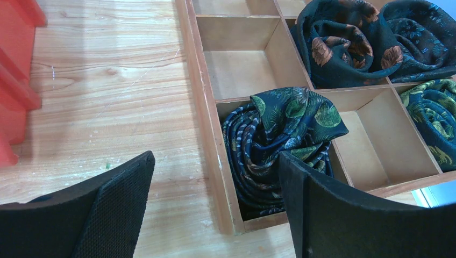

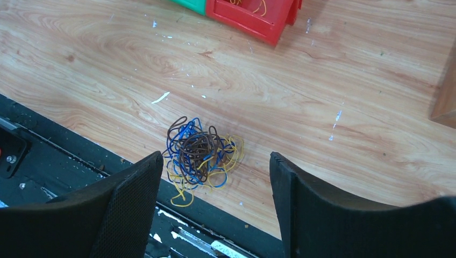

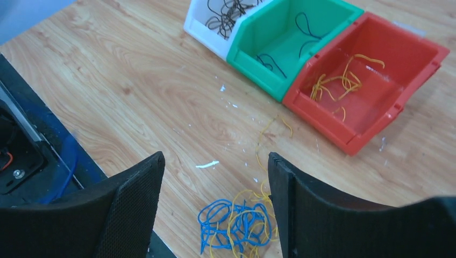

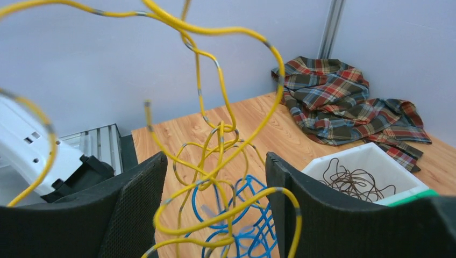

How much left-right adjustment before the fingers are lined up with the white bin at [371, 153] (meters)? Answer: 0.29 m to the right
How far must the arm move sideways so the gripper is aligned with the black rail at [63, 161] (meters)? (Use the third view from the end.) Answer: 0.27 m to the left
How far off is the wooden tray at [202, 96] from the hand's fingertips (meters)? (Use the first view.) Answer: 0.05 m
